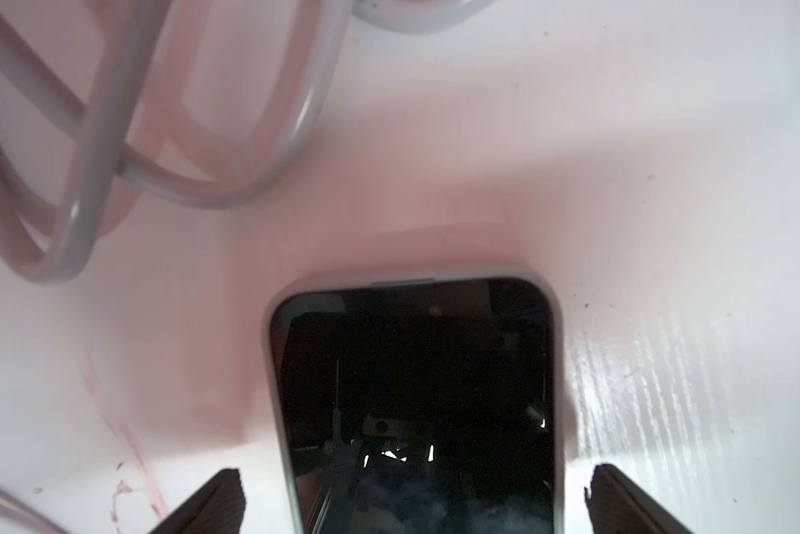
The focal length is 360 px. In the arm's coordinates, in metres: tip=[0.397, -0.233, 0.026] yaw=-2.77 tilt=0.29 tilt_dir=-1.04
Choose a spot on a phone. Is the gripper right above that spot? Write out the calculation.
Phone: pixel (415, 369)
Where the gripper would land: (417, 480)
Gap right in the picture ~ 0.000 m
Gap up in the picture ~ 0.029 m
Picture right, in the arm's axes = (cos(yaw), sin(yaw)) = (cos(-2.77), sin(-2.77)) = (-0.932, -0.363)
Picture up, in the arm's axes = (-sin(yaw), cos(yaw)) = (0.363, -0.932)
Move = gap right * picture right + gap up * picture up = 0.000 * (-0.932, -0.363) + 0.029 * (0.363, -0.932) = (0.011, -0.027) m
Goal = tip + move = (0.397, -0.233) + (0.011, -0.027) = (0.408, -0.260) m
Distance to move = sqrt(0.011**2 + (-0.027)**2) = 0.029 m
Lined up (within 0.02 m)? 0.029 >= 0.02, so no
